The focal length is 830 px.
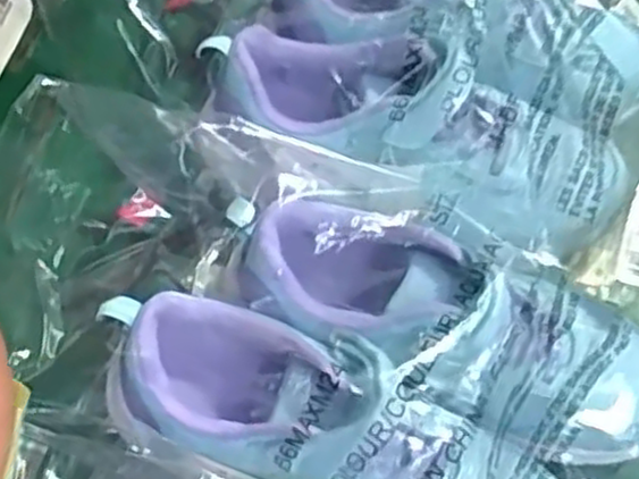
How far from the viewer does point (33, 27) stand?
0.50 meters

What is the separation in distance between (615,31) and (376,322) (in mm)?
241

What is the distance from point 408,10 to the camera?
0.47 m

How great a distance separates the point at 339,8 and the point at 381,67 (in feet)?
0.14

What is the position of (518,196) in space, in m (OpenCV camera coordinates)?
(0.104, -0.022, 0.457)

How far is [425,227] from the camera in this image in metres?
0.40

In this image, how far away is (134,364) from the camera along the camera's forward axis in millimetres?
364

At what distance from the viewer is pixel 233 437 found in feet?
1.19

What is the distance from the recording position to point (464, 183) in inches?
17.97

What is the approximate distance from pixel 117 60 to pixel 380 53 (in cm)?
14.4

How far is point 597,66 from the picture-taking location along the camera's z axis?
1.520ft

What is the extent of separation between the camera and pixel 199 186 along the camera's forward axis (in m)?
0.42

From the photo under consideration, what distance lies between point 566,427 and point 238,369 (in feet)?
0.52

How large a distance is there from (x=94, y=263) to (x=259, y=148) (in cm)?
10.7

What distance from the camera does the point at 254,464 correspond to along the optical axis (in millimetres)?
366

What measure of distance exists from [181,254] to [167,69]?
0.320 ft

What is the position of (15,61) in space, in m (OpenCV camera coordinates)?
(-0.183, -0.106, 0.496)

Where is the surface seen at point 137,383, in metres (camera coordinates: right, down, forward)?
(-0.082, 0.065, 0.365)
